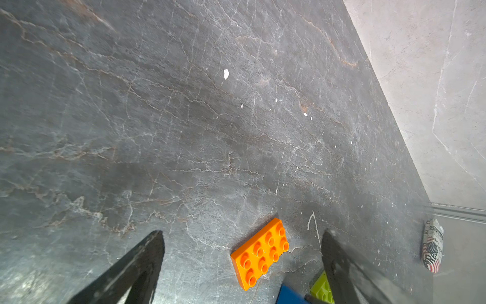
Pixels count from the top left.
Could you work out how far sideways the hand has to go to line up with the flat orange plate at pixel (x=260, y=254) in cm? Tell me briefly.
I'd say 1.8 cm right.
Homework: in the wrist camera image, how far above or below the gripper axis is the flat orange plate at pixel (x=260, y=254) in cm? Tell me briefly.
Looks like 7.4 cm down.
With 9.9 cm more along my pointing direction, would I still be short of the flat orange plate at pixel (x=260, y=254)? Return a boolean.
false
